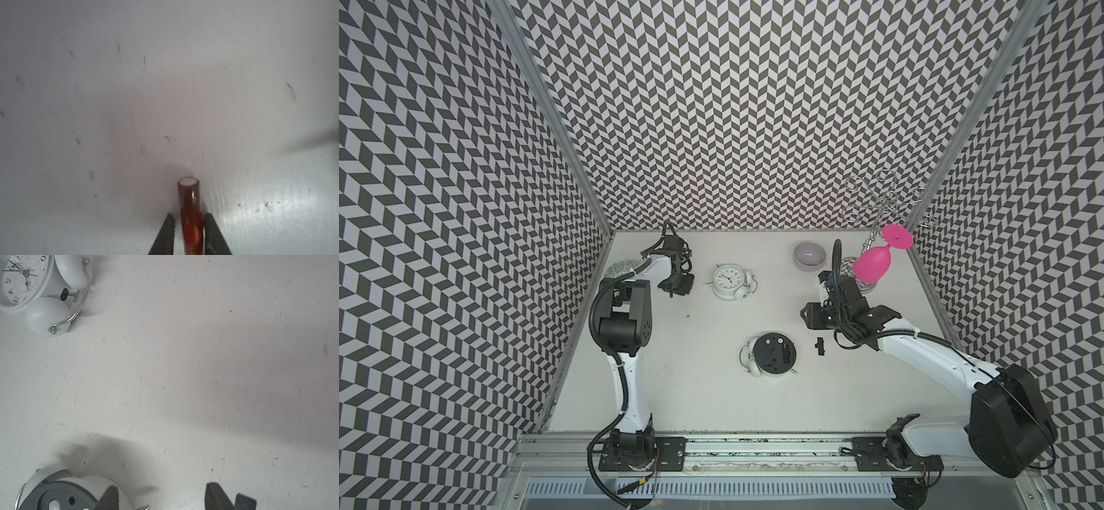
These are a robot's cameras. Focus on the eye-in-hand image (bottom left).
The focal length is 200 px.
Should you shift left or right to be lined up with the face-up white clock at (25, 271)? Easy: left.
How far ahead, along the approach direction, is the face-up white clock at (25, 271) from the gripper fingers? It's 20.9 centimeters.
